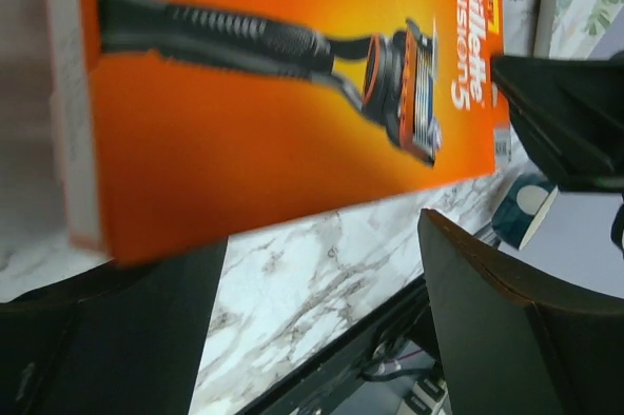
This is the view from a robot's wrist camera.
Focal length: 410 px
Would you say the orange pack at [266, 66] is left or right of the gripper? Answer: left
